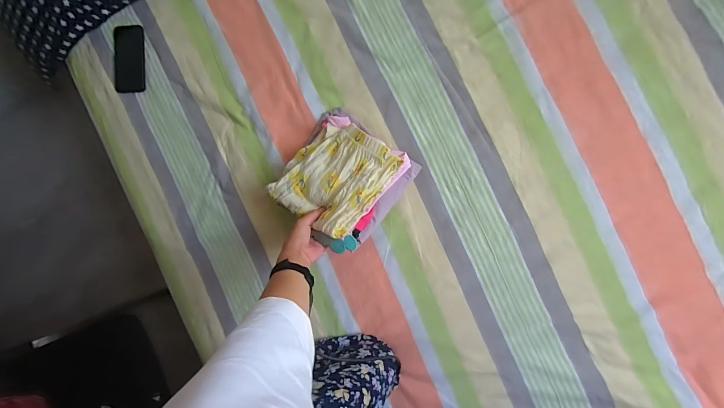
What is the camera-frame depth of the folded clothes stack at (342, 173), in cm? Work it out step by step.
Edges: (384, 143), (312, 236)
Real size across the view: about 24.5 cm
Apparent size = sqrt((384 - 312)^2 + (236 - 143)^2) = 118 px
Focal length: about 310 px
Distance = focal length * real size / apparent size = 310 * 24.5 / 118 = 64.4 cm
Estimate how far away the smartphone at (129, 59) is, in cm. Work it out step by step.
Edges: (128, 25), (130, 93)
Real size across the view: about 17.2 cm
Apparent size = sqrt((130 - 128)^2 + (93 - 25)^2) = 68 px
Distance = focal length * real size / apparent size = 310 * 17.2 / 68 = 78.4 cm
